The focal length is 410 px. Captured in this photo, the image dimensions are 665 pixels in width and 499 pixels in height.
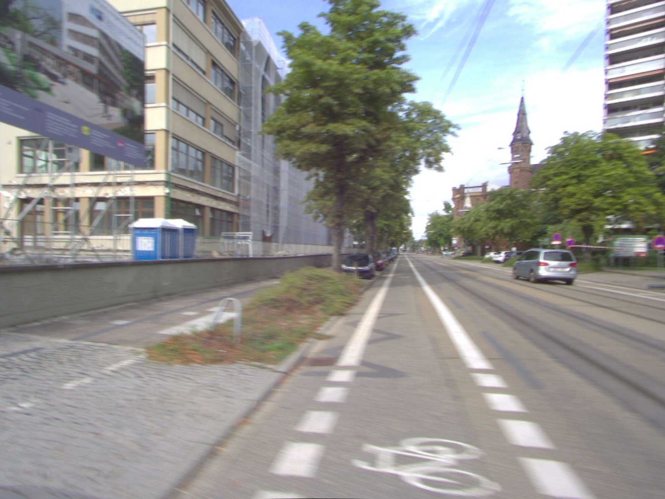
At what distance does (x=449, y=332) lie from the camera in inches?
315

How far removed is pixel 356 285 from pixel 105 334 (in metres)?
10.8

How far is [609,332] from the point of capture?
26.9ft

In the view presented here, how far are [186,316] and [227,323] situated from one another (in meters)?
1.33

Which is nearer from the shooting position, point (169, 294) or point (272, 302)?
point (272, 302)

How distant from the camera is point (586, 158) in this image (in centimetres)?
3325

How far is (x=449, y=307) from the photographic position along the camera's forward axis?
1139 cm

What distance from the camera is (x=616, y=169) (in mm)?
30599

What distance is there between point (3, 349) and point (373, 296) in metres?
11.1

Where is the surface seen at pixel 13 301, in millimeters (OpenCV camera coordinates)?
(-5335, 835, 6555)

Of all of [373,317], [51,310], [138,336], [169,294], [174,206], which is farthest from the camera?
[174,206]

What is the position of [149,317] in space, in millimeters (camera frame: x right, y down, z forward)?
(-3812, 1348, 8301)

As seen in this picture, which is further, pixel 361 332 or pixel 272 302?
pixel 272 302

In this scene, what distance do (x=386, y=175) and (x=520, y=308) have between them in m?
13.3

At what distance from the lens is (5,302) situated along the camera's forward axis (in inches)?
254

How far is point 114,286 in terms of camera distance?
899 centimetres

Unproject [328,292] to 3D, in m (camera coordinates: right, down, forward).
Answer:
(-0.11, 1.09, 10.69)

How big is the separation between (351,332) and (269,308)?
2050 mm

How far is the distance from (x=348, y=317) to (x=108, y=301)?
551 centimetres

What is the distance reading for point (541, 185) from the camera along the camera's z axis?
33.6 metres

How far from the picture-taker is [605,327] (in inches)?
346

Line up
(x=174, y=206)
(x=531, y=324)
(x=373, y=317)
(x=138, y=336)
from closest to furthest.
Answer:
(x=138, y=336), (x=531, y=324), (x=373, y=317), (x=174, y=206)

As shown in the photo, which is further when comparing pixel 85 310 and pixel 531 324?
pixel 531 324
